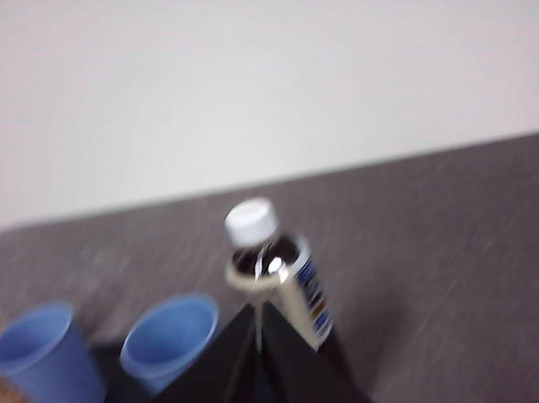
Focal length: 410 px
[request] How far does the hand need to go straight ahead to be even with the cup at pixel (x=59, y=360)?
[reply] 20 cm.
[request] Determine whether the gripper is lined up with the bottle at pixel (x=270, y=267) to a tolerance of 3 cm. Write 1 for yes and 0 for no.
[reply] 0
[request] How far ahead of your fingertips is the bottle at pixel (x=270, y=267), counting only the way the gripper faces?
[reply] 13 cm.
[request] lateral offset of the cup at pixel (x=59, y=360) from the gripper fingers?
[reply] 18 cm to the left.
[request] In the image seen by the wrist camera, must the arm shift upward or downward to aim at the cup at pixel (x=59, y=360)?
[reply] Down.
